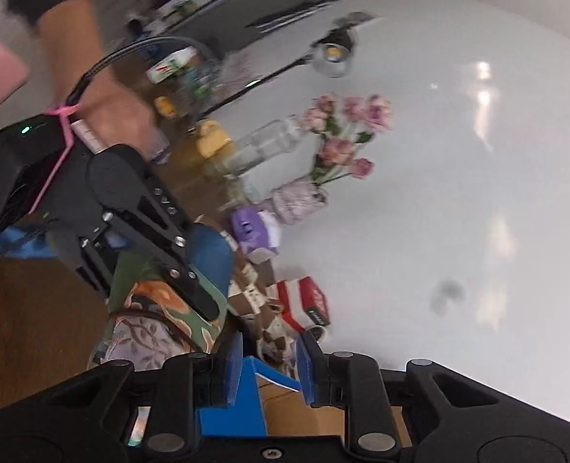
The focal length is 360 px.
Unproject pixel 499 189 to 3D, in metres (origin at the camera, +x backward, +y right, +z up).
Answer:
(-0.921, 0.628, 0.128)

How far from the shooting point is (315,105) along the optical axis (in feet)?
3.56

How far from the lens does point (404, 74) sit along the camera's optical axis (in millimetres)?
1475

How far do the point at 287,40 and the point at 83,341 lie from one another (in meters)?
2.61

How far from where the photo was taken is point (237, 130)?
1.70 meters

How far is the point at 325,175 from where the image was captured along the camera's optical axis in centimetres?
108.4

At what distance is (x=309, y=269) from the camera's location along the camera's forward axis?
3.459 feet

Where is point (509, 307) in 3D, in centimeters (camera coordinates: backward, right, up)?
(-72.2, 53.5, -17.1)

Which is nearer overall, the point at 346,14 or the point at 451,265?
the point at 451,265

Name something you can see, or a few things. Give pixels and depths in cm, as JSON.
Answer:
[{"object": "lamp", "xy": [333, 53], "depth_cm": 143.1}, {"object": "table", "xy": [29, 319], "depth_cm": 27.8}, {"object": "flower vase", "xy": [299, 198], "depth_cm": 109.8}]

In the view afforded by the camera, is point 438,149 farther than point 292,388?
Yes

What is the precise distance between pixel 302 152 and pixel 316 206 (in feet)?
0.72

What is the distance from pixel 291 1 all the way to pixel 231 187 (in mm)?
2437

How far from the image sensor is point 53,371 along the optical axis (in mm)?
276

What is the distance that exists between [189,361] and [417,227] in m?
0.98

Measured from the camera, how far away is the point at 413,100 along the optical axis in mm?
1336

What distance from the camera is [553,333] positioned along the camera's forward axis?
628mm

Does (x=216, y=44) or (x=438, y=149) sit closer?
(x=438, y=149)
